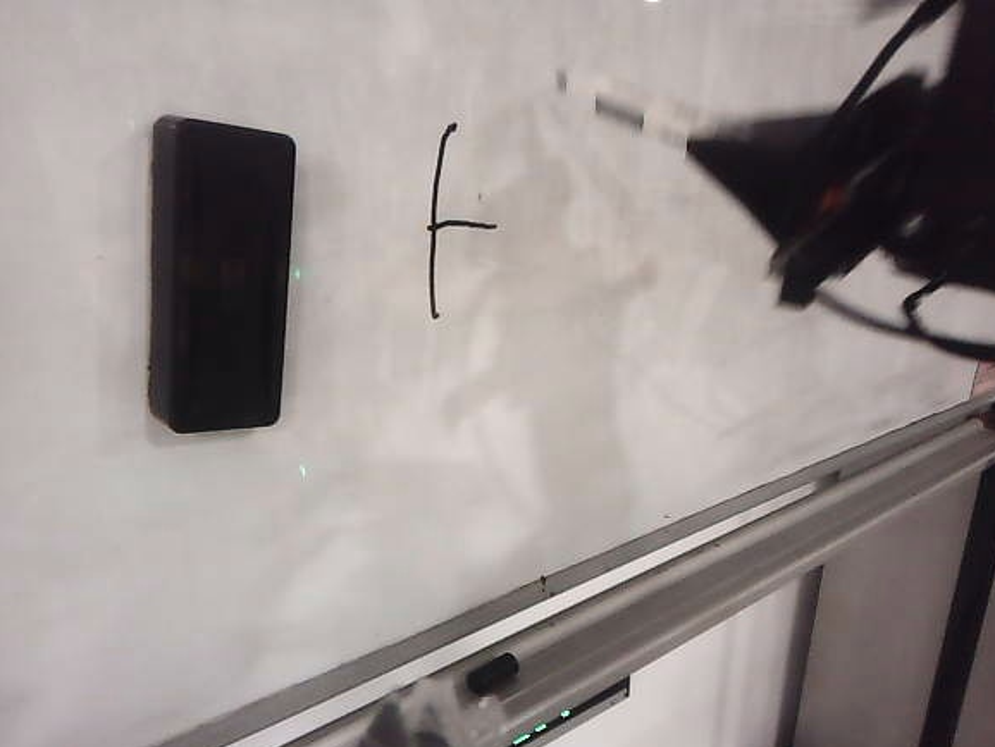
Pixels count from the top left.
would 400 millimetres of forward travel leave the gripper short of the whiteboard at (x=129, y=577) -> no
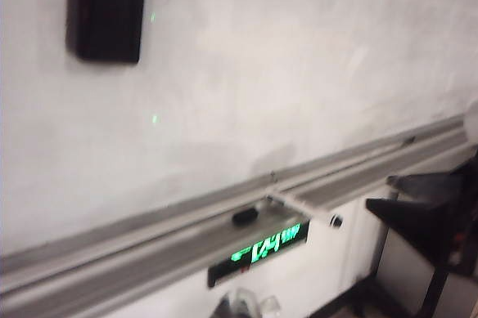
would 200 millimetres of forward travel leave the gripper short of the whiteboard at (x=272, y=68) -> yes
